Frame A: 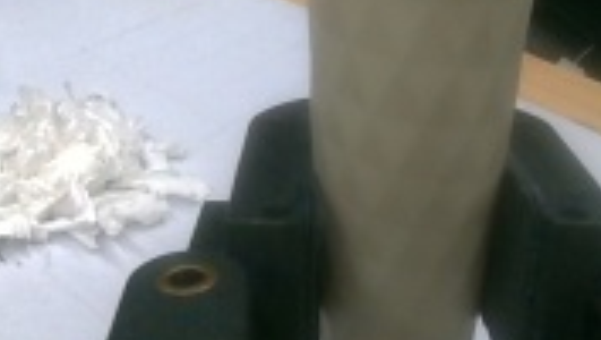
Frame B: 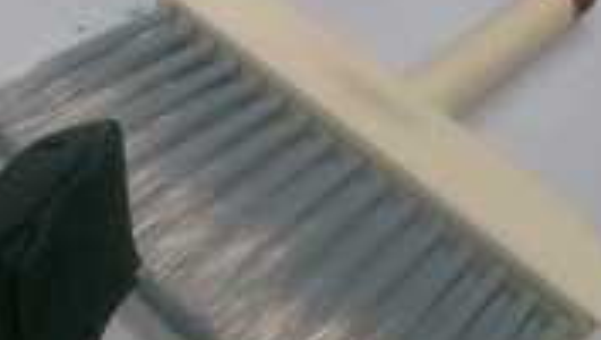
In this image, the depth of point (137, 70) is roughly 209 mm.
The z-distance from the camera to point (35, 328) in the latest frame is 73 mm.
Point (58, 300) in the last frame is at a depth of 78 mm.
